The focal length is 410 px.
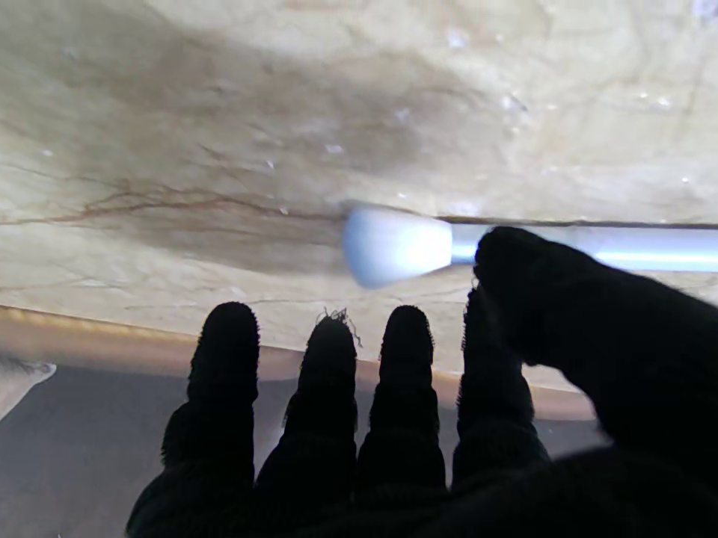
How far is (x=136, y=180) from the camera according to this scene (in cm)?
13.7

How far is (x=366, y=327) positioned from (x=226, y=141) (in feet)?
0.585

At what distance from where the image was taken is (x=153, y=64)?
94mm

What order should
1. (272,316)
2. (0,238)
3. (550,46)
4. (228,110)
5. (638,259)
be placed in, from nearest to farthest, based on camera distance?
(550,46) → (228,110) → (638,259) → (0,238) → (272,316)

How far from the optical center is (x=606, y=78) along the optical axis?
8.5 cm

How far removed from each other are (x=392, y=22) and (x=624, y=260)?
107 millimetres

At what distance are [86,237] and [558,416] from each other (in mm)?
487

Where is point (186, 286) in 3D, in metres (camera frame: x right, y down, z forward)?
(-0.096, 0.010, 0.229)

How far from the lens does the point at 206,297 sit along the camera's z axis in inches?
9.72

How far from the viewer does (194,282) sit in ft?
0.732

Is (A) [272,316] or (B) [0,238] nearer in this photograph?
(B) [0,238]

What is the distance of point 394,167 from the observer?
11.9cm

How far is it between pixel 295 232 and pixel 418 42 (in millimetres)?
92

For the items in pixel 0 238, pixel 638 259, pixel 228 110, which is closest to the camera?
pixel 228 110

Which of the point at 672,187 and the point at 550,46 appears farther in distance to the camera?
the point at 672,187

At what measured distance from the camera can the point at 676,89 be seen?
0.086 m

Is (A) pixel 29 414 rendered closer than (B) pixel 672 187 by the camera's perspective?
No

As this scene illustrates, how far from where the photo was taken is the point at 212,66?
0.092 m

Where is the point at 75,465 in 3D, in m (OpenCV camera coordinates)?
(-0.197, 0.136, 0.286)

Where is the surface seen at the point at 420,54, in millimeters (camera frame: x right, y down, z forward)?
(13, -45, 85)

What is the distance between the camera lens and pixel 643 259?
0.132 m

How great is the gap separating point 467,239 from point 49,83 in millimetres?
124

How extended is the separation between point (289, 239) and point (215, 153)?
0.172 ft
